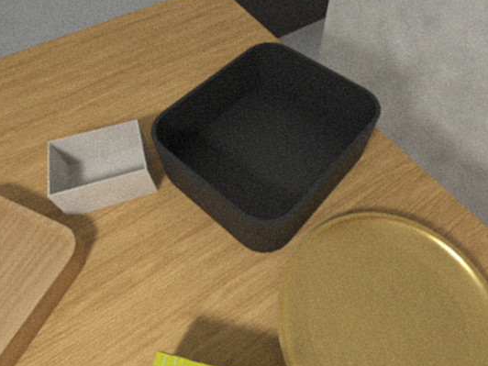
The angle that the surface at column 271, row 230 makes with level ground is 90°.
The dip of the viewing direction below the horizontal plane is 60°.
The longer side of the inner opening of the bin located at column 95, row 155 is 10.2 centimetres.
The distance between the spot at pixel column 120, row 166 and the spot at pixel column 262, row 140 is 19.1 centimetres.
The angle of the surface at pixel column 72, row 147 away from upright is 0°.
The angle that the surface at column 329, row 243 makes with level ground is 20°.
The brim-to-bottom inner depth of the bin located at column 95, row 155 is 5.1 centimetres.
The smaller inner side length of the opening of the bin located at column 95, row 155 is 7.4 centimetres.
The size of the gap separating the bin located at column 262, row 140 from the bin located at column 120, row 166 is 1.5 centimetres.
